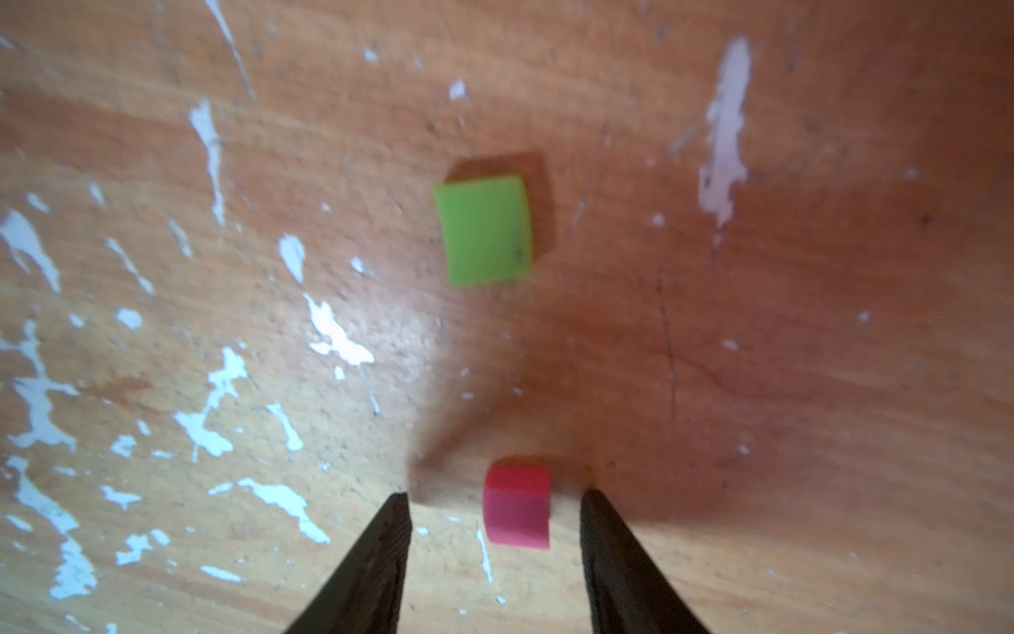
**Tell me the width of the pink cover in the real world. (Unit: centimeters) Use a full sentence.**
The pink cover has a width of 1.7 centimeters.

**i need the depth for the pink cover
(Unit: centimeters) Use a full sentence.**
The estimated depth of the pink cover from the camera is 8.9 centimeters.

